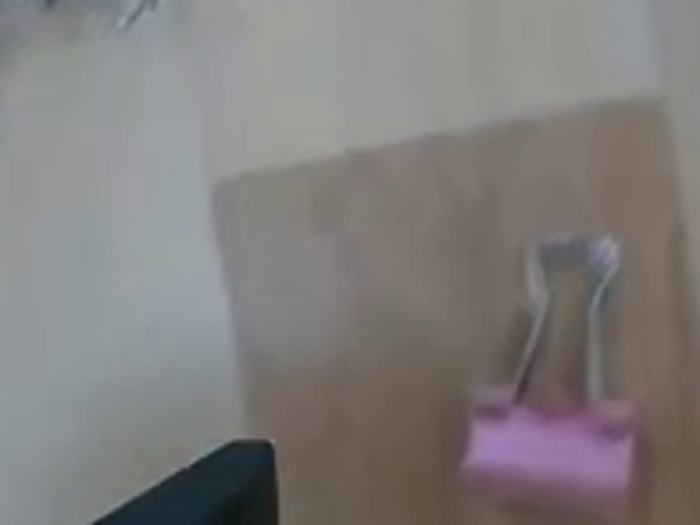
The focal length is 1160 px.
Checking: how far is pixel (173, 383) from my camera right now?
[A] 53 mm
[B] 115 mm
B
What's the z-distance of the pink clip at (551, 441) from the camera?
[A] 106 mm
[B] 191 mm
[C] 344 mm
A
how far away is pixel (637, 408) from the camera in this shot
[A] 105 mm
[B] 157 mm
A
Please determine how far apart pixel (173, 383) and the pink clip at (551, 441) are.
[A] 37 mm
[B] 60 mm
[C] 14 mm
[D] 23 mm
A
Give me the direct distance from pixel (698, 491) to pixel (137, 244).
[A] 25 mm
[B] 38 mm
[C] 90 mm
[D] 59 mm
D
